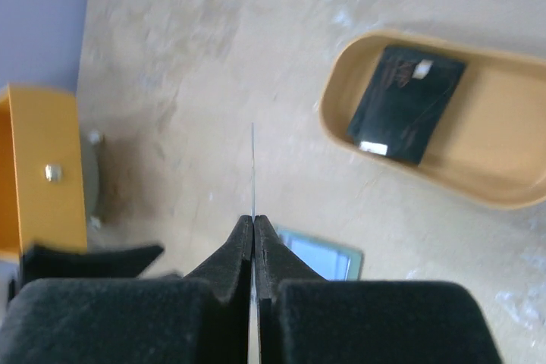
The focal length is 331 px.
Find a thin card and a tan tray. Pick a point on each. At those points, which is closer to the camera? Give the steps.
Thin card: at (252, 167), depth ~ 40.6 cm
Tan tray: at (522, 190), depth ~ 25.1 cm
Comparison: 25.1 < 40.6
Closer to the camera: tan tray
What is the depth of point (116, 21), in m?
0.567
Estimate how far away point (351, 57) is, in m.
0.299
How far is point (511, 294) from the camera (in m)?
0.261
